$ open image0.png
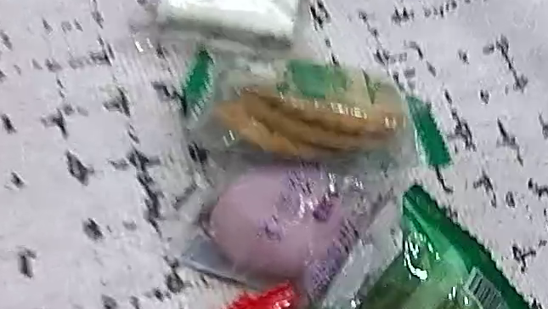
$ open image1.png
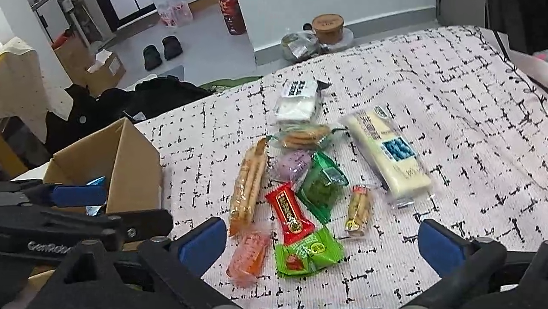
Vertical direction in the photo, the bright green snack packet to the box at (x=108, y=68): up.
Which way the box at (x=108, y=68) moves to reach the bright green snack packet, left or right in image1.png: right.
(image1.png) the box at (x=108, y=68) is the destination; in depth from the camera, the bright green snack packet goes farther
